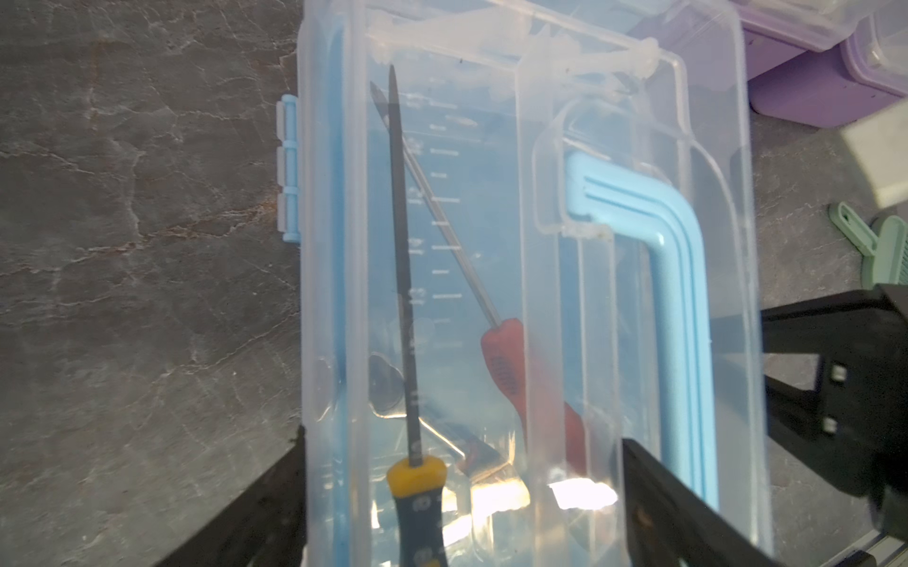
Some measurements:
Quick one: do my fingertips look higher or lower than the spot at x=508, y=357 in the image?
lower

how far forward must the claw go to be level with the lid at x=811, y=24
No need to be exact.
about 20 centimeters

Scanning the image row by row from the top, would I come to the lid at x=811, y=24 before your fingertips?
yes

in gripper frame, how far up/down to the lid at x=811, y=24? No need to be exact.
up 13 centimeters

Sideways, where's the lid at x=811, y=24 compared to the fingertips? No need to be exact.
right 24 centimeters

